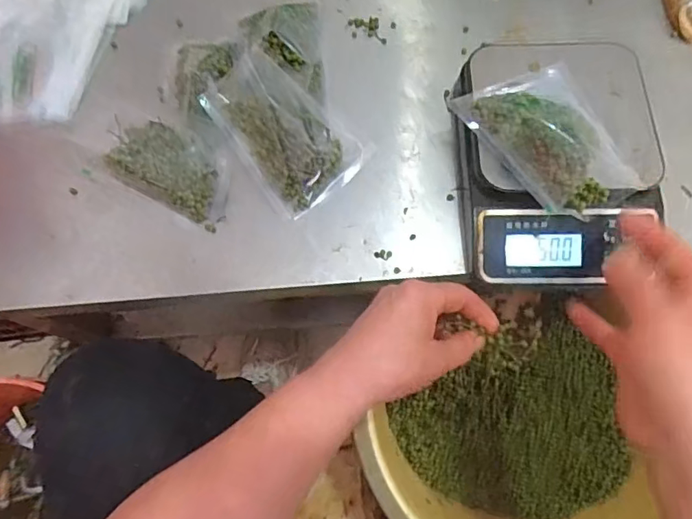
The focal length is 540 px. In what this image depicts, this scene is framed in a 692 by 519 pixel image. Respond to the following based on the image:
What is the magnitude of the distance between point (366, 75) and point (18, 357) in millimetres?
832

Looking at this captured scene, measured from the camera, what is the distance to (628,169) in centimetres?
40.9

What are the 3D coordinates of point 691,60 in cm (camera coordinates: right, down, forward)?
(34.1, -19.7, 52.8)

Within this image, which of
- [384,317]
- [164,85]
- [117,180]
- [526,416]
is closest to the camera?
[384,317]

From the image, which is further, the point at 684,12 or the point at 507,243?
the point at 684,12

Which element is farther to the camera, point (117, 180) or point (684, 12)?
point (684, 12)

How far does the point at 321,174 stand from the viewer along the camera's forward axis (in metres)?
0.472

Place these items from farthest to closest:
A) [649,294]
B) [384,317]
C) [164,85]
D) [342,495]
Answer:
1. [342,495]
2. [164,85]
3. [384,317]
4. [649,294]

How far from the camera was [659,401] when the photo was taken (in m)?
0.274

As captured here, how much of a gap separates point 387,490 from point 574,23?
493mm

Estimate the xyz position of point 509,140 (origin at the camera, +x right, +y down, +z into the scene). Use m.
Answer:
(0.126, -0.092, 0.412)

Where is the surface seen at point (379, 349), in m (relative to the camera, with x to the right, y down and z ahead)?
(0.021, 0.057, 0.335)

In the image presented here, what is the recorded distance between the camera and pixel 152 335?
0.712 m

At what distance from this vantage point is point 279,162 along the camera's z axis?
46.2 cm

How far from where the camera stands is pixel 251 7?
56.9 cm

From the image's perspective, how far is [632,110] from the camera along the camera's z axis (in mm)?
445

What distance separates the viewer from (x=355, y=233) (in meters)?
0.465

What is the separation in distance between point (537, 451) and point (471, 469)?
0.270 ft

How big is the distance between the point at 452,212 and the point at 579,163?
11.1cm

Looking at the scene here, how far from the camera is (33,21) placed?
546 mm

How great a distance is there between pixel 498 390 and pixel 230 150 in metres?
0.414

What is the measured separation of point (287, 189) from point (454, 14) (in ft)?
0.893

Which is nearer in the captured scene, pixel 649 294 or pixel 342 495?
pixel 649 294
